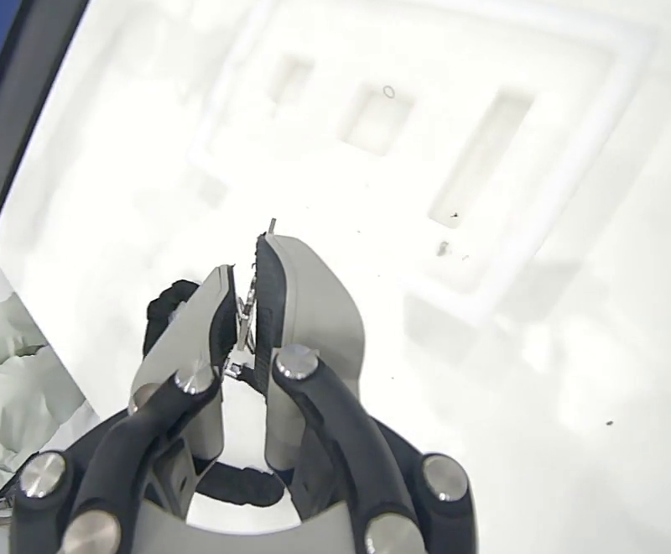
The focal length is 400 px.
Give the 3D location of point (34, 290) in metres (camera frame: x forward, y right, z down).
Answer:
(0.518, -0.439, 0.021)

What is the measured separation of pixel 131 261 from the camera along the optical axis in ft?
1.472

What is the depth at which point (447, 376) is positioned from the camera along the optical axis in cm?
31.6

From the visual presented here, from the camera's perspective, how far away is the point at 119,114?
46.8cm

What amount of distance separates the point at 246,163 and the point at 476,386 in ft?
0.857

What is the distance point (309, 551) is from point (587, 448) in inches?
11.21

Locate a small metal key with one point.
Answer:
(245, 310)

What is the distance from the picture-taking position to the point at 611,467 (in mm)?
276

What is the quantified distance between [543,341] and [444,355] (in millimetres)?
65

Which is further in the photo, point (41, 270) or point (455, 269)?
point (41, 270)

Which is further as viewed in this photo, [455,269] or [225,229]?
[225,229]

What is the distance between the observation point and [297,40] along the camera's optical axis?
1.123ft

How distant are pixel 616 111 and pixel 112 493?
32.0cm

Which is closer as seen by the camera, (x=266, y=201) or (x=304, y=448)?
(x=304, y=448)

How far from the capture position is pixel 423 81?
305 millimetres

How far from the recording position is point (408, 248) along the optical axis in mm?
302

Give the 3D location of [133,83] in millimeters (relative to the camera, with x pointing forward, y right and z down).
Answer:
(460, -254, -246)

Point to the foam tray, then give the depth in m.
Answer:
(577,175), 0.269 m

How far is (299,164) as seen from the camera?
338mm
